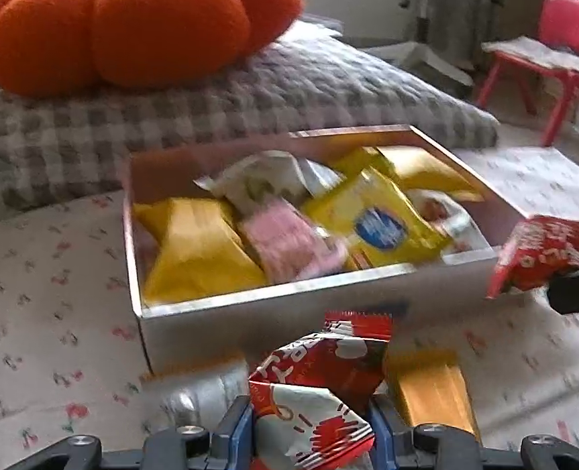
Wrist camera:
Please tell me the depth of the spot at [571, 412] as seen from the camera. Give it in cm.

22.4 cm.

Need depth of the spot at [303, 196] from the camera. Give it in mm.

341 mm.

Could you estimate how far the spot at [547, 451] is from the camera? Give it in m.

0.082 m.

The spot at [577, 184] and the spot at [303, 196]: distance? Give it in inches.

12.8 in.

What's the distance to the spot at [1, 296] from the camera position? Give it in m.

0.307 m.

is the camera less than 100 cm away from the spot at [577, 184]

Yes.

